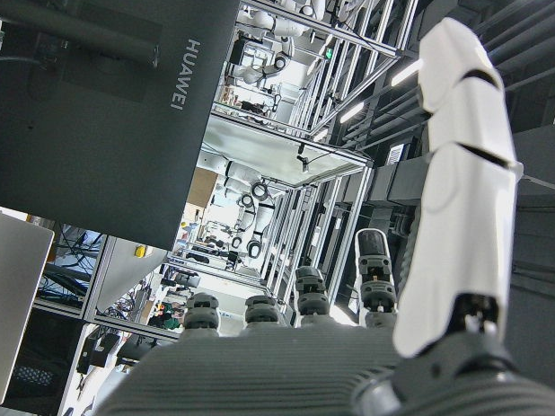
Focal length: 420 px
Camera-to-spot at [69, 216] range? Reply in plain English.
It's 63.2 centimetres away.
Based on this photo, what's the distance between the spot at [311, 377] and the spot at [73, 17]? Reply in plain English.
Somewhere around 59.8 centimetres.
Looking at this photo, what's the depth of the spot at [151, 131]? Reply in plain English.
Roughly 62.7 centimetres.
Which of these two is further from the camera: the spot at [73, 17], the spot at [311, 377]? Reply in plain English.
It's the spot at [73, 17].
Of the spot at [524, 396] and the spot at [86, 11], which one is farther from the camera? Reply in plain English.
The spot at [86, 11] lies farther out.
